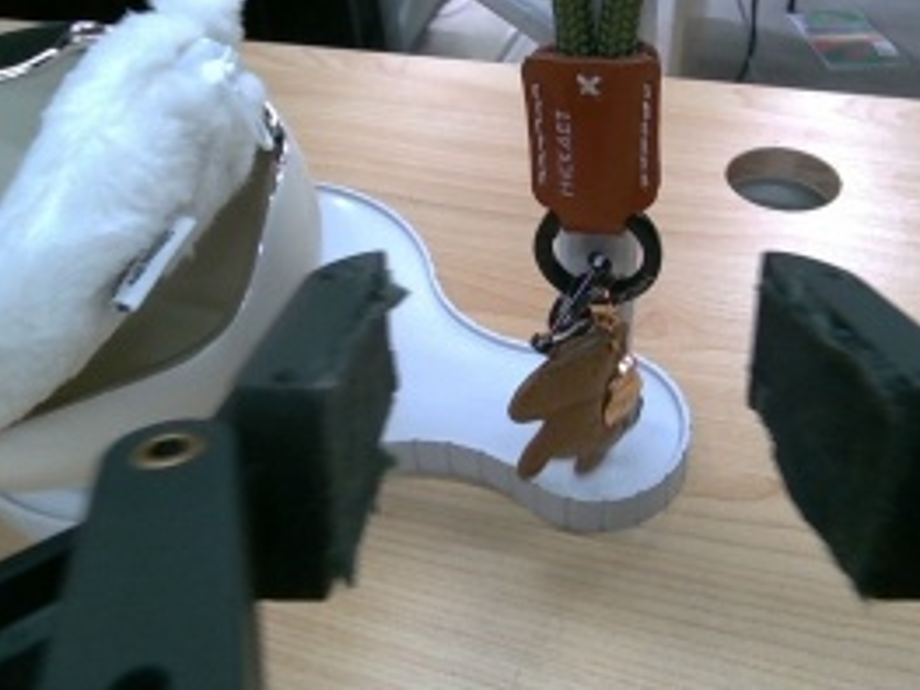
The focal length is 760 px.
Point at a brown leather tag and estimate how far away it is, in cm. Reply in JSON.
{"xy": [589, 92], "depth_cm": 13.9}
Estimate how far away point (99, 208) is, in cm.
14.5
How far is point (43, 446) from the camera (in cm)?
17.1
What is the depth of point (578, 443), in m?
0.19
